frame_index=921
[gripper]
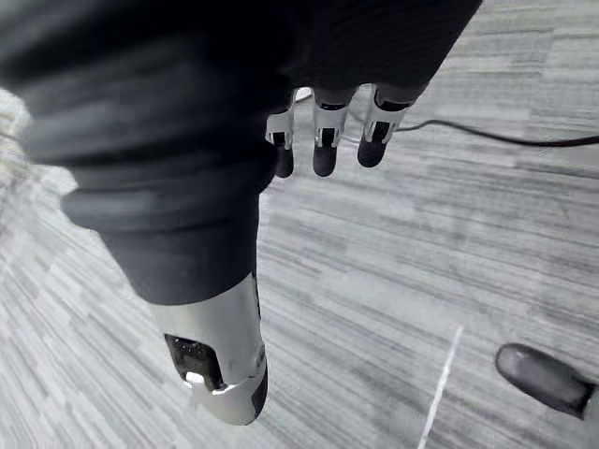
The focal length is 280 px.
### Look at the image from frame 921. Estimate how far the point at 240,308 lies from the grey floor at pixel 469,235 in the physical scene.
Approx. 59.3 centimetres

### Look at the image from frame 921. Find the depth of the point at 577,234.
Approx. 46.1 centimetres

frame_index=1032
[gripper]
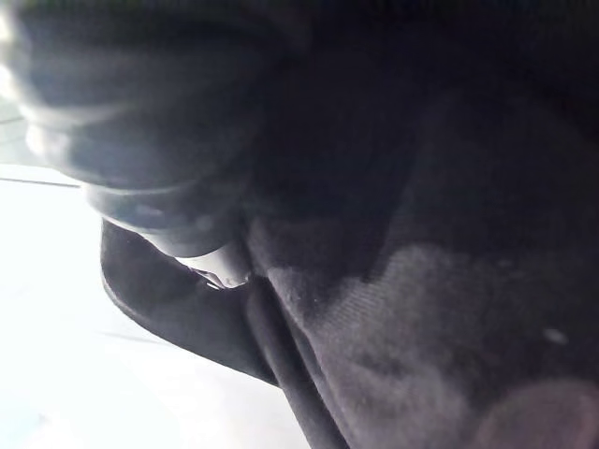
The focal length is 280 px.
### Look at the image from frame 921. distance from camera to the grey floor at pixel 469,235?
Approx. 53.9 centimetres

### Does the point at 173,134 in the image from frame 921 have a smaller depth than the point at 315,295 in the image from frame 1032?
Yes

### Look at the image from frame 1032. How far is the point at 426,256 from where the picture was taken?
Approx. 7.2 centimetres

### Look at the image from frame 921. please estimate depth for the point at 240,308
Approx. 6.1 centimetres

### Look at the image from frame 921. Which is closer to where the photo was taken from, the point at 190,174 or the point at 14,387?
The point at 190,174

